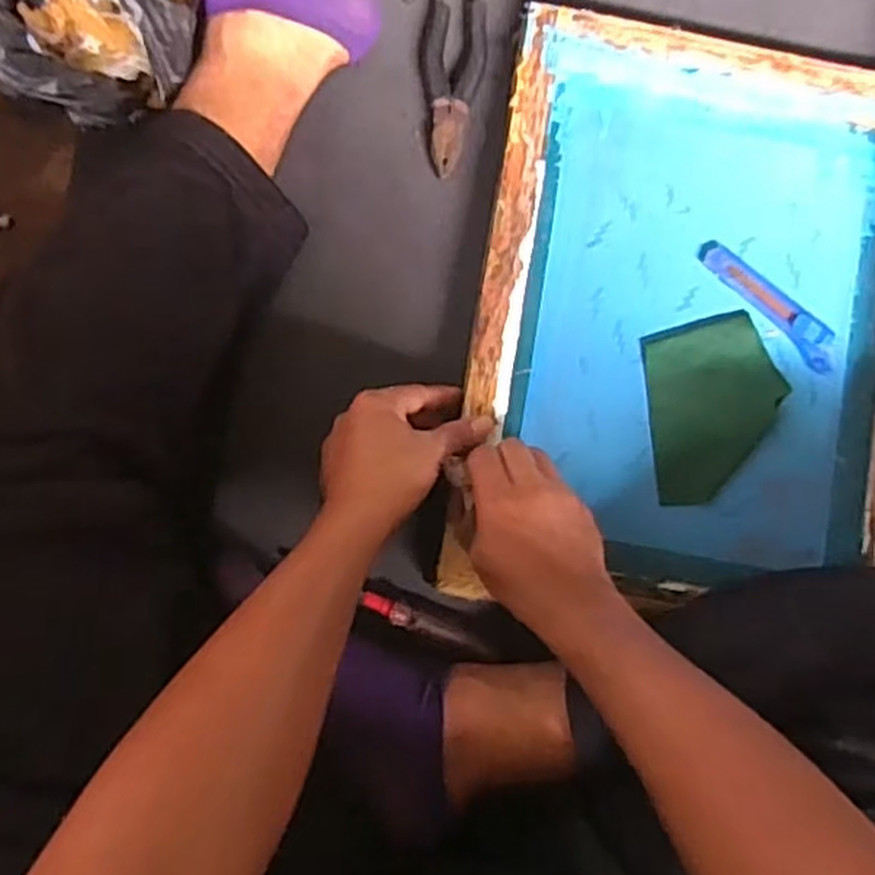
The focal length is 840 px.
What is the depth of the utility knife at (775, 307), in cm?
67.6
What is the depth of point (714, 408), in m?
0.664
